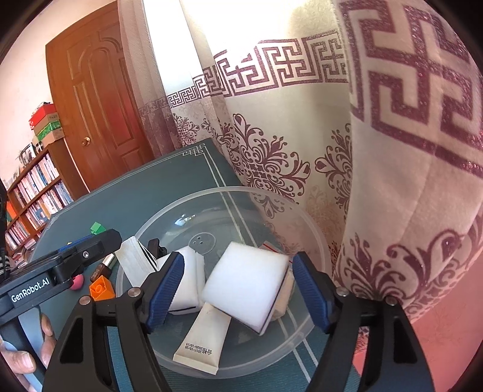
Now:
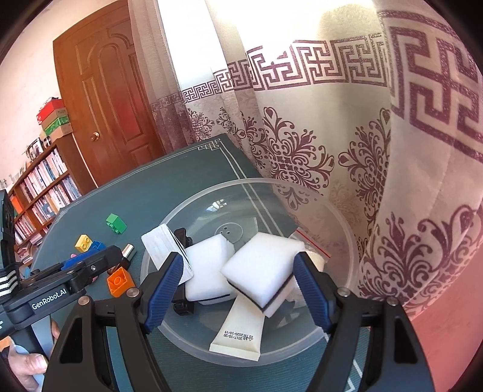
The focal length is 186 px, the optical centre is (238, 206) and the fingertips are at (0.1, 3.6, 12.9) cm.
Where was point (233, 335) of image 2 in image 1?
[193, 347]
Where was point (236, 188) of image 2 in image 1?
[213, 197]
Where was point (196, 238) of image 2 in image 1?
[170, 247]
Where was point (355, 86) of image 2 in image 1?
[329, 86]
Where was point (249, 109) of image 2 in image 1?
[224, 114]
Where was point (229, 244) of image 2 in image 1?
[199, 255]
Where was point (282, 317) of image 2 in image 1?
[243, 333]
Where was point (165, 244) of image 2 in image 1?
[135, 257]
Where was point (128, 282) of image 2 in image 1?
[107, 291]
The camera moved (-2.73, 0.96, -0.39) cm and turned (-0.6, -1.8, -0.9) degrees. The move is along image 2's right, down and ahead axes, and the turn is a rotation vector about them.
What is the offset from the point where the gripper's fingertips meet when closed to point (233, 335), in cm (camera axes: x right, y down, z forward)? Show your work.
In image 1: (193, 347)
Lens distortion: too large to triangulate
Estimated depth ≈ 11.1 cm
Right of the camera ≈ -0.3 cm
Down from the camera ≈ 9.3 cm
From the fingertips = (right, down, depth) − fingertips = (-0.3, 9.3, 11.1) − (0.1, 3.6, 12.9) = (-0.4, 5.7, -1.8) cm
Would closing now pinch that exact spot? no
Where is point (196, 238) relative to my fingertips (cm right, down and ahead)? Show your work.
In image 1: (170, 247)
Lens distortion: too large to triangulate
Estimated depth ≈ 24.1 cm
Right of the camera ≈ -5.6 cm
Down from the camera ≈ 4.3 cm
From the fingertips = (right, down, depth) − fingertips = (-5.6, 4.3, 24.1) − (0.1, 3.6, 12.9) = (-5.7, 0.7, 11.2) cm
Would closing now pinch that exact spot? no
